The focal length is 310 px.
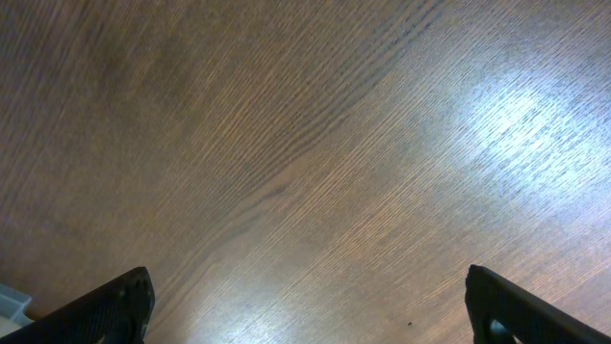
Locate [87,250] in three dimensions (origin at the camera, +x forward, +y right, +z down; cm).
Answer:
(29.0, -20.6, 7.3)

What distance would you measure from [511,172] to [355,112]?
13.9cm

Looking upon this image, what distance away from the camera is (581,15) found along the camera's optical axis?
0.21 m

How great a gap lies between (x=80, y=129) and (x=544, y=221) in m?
0.40

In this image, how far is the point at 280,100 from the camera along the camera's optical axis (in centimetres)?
23.1

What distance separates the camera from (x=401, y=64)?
22.0 centimetres

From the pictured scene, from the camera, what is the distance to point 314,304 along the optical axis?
1.033ft

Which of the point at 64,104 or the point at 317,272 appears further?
the point at 317,272

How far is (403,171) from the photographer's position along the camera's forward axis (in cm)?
25.4

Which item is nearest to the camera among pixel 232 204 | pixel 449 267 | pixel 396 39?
pixel 396 39

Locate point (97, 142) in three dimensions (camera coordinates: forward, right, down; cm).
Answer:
(24.6, -16.6, -2.4)

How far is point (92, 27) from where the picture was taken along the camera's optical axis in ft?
0.69

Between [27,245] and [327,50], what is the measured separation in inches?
12.75

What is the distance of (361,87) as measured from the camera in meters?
0.23

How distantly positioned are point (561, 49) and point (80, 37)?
0.34 meters

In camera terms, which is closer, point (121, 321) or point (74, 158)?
point (121, 321)

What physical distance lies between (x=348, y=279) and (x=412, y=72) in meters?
0.20

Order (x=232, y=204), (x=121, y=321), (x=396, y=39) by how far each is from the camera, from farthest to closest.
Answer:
(x=232, y=204) → (x=396, y=39) → (x=121, y=321)

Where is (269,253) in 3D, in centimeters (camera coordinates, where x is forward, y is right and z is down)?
(28.9, -3.3, 7.6)

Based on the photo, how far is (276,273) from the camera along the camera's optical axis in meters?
0.30

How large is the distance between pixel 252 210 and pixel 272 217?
0.02 metres

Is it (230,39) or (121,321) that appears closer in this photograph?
(121,321)

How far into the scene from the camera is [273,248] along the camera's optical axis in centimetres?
28.6
